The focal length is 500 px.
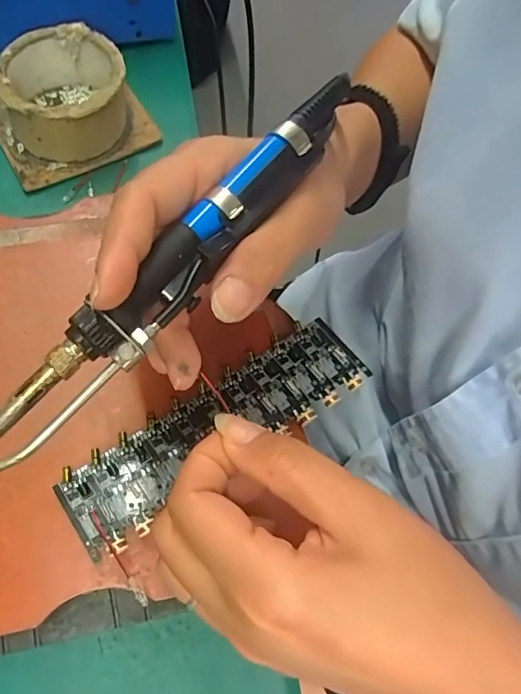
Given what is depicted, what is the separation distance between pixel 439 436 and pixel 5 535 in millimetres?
214

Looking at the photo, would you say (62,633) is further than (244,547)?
Yes

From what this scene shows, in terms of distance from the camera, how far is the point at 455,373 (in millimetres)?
258

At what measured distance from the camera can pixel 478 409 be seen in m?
0.25

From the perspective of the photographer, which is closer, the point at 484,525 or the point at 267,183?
the point at 267,183

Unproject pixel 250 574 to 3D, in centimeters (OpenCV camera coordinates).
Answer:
(-0.5, 6.9, 15.0)

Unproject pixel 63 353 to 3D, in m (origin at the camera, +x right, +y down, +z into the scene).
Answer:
(-0.072, 0.003, 0.169)

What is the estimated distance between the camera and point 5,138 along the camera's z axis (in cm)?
34.7

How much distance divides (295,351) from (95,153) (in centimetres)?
21.1

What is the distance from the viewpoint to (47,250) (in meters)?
0.28

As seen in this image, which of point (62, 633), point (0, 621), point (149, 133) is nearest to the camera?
point (0, 621)

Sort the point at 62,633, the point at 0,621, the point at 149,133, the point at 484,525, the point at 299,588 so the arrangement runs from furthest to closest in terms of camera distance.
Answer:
the point at 149,133, the point at 484,525, the point at 62,633, the point at 0,621, the point at 299,588

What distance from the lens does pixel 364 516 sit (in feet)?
0.56

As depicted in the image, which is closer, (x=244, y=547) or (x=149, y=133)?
(x=244, y=547)

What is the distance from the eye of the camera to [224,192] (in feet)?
0.64

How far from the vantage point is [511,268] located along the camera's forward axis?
0.23 m

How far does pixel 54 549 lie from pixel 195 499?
0.311ft

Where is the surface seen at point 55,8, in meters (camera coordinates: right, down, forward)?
(-0.158, -0.254, 0.365)

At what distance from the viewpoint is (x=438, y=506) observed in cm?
30.6

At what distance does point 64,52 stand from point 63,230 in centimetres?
16.2

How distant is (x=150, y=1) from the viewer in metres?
0.38

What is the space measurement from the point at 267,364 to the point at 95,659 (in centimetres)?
17.1

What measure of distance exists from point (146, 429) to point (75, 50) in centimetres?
29.0
